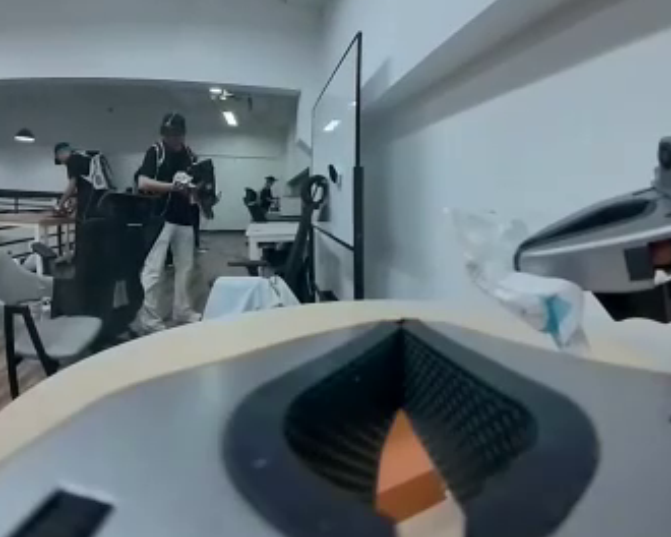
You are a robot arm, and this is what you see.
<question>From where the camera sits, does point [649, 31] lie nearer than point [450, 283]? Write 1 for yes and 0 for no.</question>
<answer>1</answer>
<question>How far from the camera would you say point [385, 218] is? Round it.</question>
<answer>~1.7 m</answer>
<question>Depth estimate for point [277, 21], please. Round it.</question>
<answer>~2.6 m</answer>
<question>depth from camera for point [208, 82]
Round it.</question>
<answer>~2.6 m</answer>
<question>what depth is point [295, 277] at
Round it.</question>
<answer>~1.6 m</answer>
